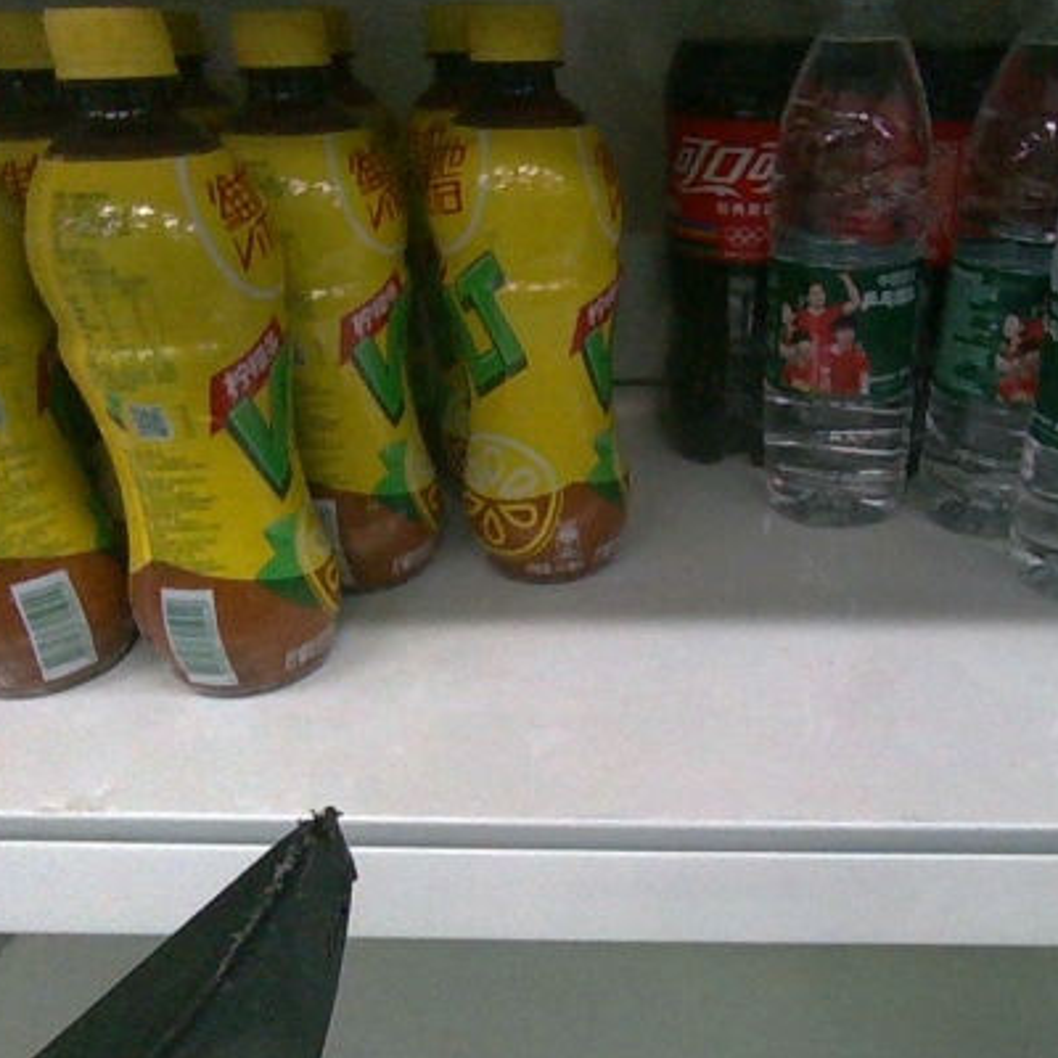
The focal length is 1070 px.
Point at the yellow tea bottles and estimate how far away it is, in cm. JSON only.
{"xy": [189, 361], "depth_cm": 29.8}
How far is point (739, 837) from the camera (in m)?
0.309
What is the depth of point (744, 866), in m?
0.303
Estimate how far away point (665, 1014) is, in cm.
54.6
